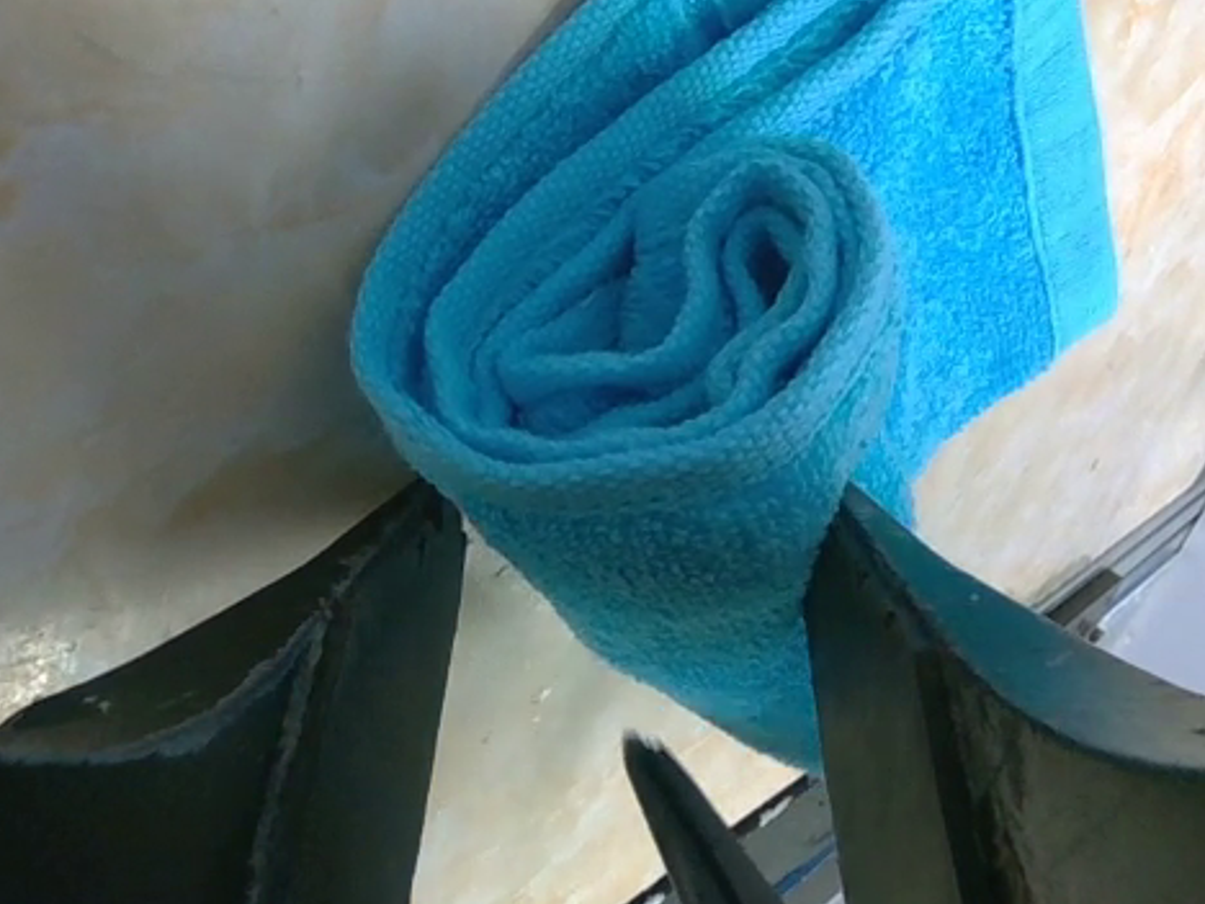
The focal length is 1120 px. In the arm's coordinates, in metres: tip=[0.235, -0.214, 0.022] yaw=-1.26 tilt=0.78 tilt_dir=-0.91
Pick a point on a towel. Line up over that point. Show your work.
Towel: at (742, 253)
Where the gripper would land: (620, 499)
Error right in the image: about 0.010 m
Error up in the image: about 0.038 m
Image right, in the arm's axes = (cos(yaw), sin(yaw)) = (cos(-1.26), sin(-1.26)) = (0.306, -0.952)
Image up, in the arm's axes = (-sin(yaw), cos(yaw)) = (0.952, 0.306)
Move = error right * image right + error up * image up = 0.010 * (0.306, -0.952) + 0.038 * (0.952, 0.306) = (0.039, 0.002) m
Target = tip + move = (0.235, -0.214) + (0.039, 0.002) = (0.274, -0.212) m
Length of the move = sqrt(0.039^2 + 0.002^2) = 0.039 m
Lined up already (within 0.02 m)? 0.039 >= 0.02, so no
